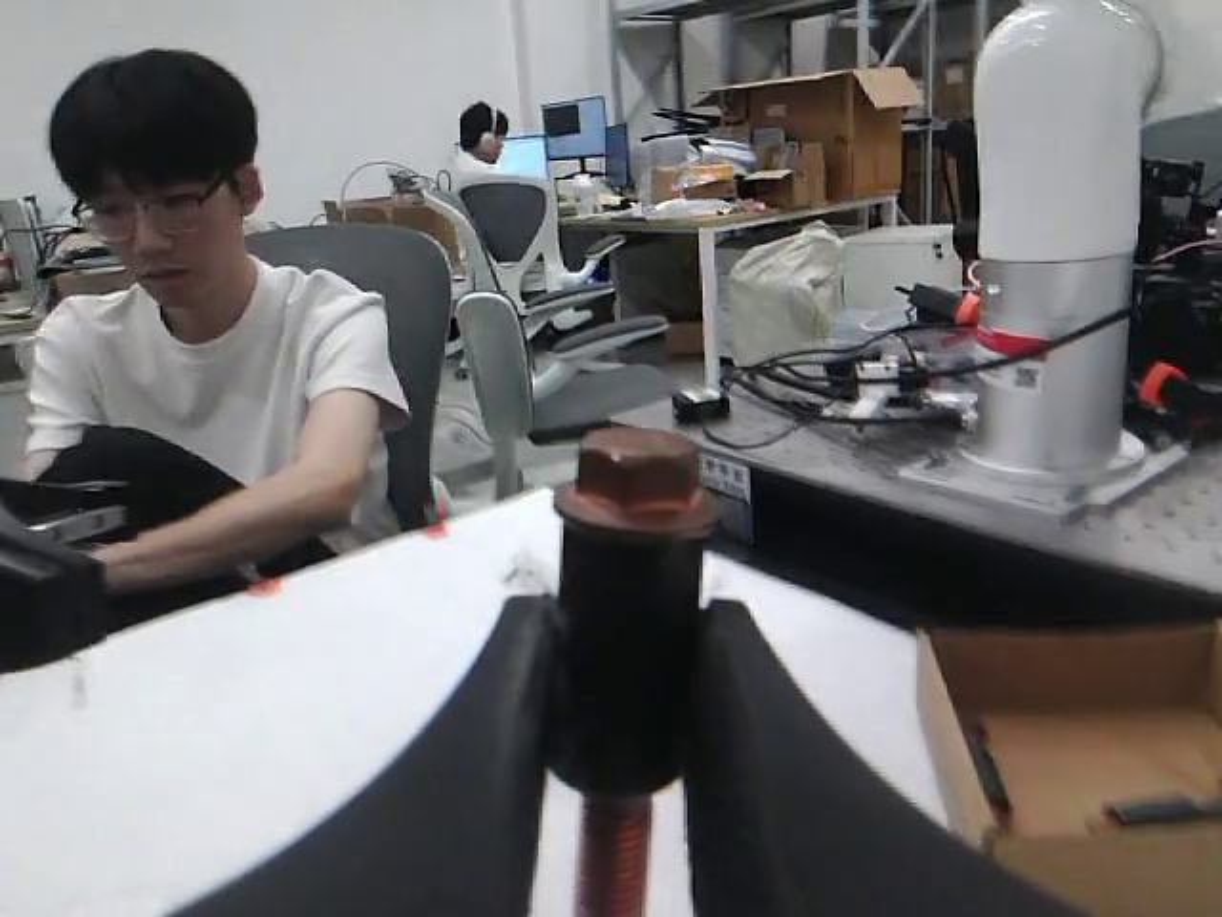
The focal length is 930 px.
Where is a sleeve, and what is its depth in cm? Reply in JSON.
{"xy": [69, 409], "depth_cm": 92.4}
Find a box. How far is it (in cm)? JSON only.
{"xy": [1096, 721], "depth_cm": 48.0}
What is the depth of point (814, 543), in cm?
71.3
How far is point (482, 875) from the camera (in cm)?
6.2
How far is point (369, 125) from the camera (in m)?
3.706
